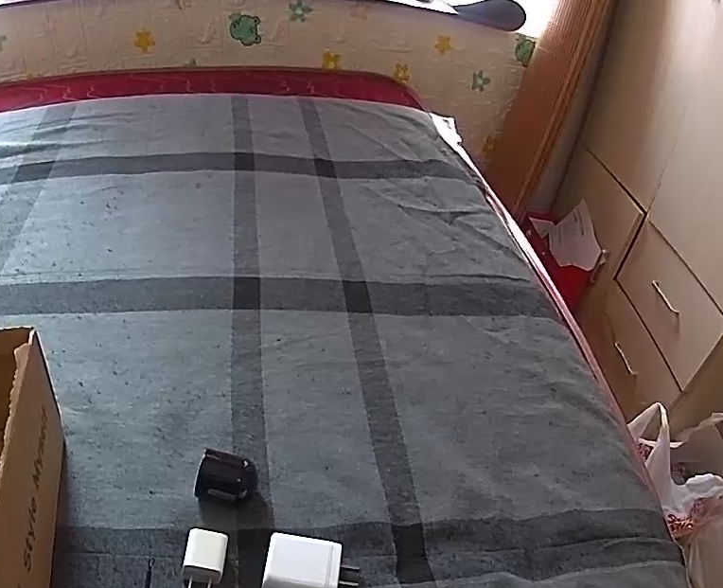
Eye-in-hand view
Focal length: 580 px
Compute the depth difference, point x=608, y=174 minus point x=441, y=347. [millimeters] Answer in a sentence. Point x=608, y=174 sits deeper in the scene than point x=441, y=347, by 818 mm.
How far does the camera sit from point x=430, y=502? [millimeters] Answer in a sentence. The z-distance from the camera to point x=430, y=502 is 434 mm.
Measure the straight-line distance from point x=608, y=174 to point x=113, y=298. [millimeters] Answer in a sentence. In the real scene, point x=608, y=174 and point x=113, y=298 are separated by 1273 mm, point to point.
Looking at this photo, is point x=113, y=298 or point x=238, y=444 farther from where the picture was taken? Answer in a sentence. Of point x=113, y=298 and point x=238, y=444, the one sitting further away is point x=113, y=298.
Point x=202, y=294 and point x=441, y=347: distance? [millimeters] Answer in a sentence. Measured in 3D, the distance from point x=202, y=294 to point x=441, y=347 is 247 mm.
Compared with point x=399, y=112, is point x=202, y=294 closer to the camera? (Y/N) Y
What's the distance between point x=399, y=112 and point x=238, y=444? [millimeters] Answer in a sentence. The distance of point x=399, y=112 from point x=238, y=444 is about 763 mm.
